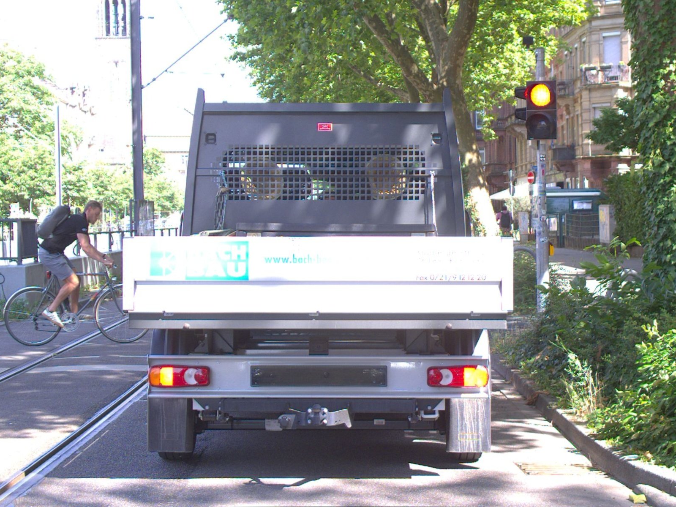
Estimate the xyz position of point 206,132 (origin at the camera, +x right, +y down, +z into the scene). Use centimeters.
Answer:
(-92, -84, 1011)

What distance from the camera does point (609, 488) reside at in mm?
8193

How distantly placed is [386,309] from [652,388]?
325 centimetres

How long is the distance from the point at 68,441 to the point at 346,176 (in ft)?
8.55

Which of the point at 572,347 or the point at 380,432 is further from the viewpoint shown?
the point at 572,347

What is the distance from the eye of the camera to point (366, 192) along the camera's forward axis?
10062 millimetres

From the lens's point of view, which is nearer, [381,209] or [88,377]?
[381,209]

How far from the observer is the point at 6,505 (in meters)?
7.86

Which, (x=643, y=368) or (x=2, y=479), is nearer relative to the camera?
(x=2, y=479)

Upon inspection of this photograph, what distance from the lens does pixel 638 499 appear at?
7893 mm

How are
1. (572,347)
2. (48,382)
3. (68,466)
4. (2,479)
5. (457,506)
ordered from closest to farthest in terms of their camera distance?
(457,506) → (2,479) → (68,466) → (572,347) → (48,382)

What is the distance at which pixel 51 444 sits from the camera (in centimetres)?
978

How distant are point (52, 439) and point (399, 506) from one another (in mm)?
3221

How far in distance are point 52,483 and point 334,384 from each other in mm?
1701

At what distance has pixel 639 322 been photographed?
10.9 m

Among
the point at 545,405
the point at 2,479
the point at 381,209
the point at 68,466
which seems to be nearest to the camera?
the point at 2,479

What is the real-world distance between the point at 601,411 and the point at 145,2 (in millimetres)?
28502

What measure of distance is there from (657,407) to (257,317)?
276cm

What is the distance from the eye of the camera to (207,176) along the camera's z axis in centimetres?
1008

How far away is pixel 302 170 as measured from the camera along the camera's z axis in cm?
1003

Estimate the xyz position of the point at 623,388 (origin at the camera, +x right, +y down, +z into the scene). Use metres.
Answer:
(2.12, 0.99, 10.72)

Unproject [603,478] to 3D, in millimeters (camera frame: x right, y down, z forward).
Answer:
(1557, 1309, 8471)

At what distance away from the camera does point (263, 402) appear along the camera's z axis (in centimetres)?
805
